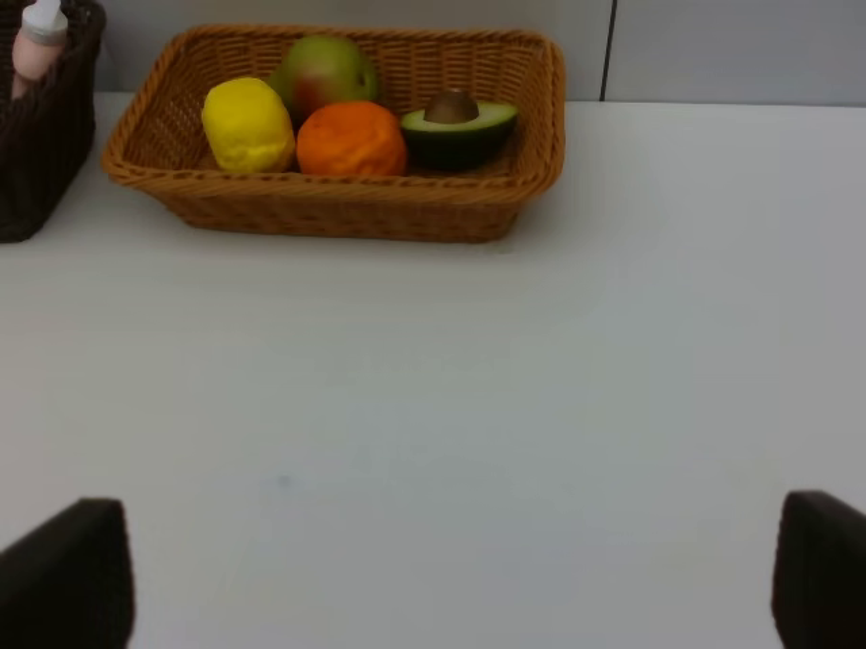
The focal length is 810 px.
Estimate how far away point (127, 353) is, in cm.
50.7
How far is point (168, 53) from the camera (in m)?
0.602
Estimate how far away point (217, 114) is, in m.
0.553
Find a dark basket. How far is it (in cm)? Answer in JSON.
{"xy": [41, 150], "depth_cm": 55.1}
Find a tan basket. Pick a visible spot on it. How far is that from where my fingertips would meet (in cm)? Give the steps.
Where the fingertips would meet: at (463, 540), depth ≈ 12.0 cm
Tan basket: at (340, 208), depth ≈ 53.0 cm
Ahead = object depth − fingertip depth = 53.0 − 12.0 = 41.0 cm
Right of the fingertips ≈ -6.4 cm
Down from the fingertips ≈ -11.0 cm
Distance = √(ahead² + right² + down²) = √(41.0² + (-6.4)² + (-11.0)²) = 42.9 cm
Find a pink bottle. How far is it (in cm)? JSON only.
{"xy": [39, 41], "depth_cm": 55.4}
